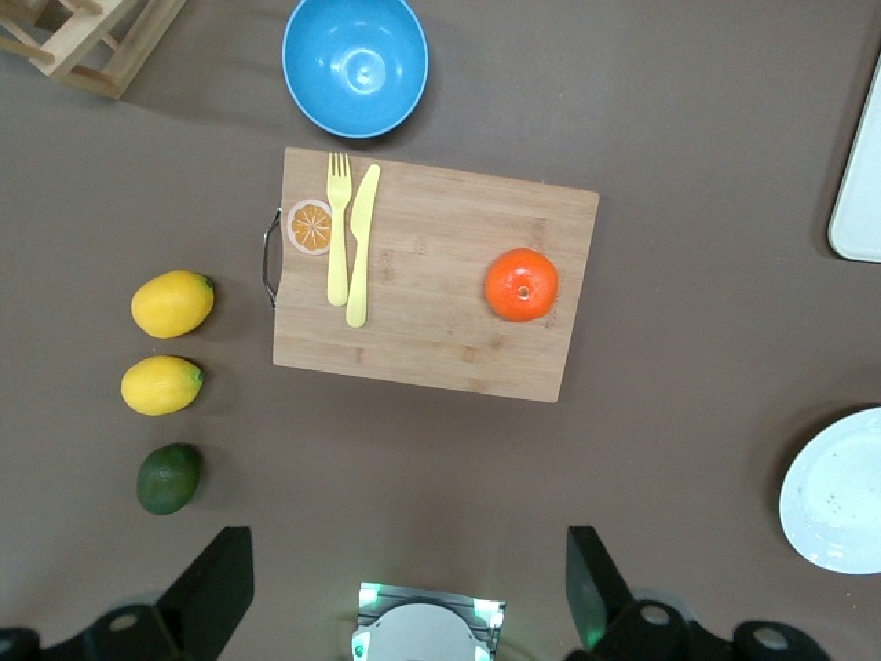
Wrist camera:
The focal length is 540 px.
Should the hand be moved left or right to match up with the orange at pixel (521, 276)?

Right

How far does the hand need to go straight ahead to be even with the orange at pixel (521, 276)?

Around 36.7 centimetres

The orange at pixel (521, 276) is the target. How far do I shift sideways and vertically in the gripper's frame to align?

Right 8.4 centimetres, then up 8.9 centimetres

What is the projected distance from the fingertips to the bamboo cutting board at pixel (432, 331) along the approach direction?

Around 43.3 centimetres

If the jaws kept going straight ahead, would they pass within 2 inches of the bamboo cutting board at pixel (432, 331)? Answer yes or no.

Yes

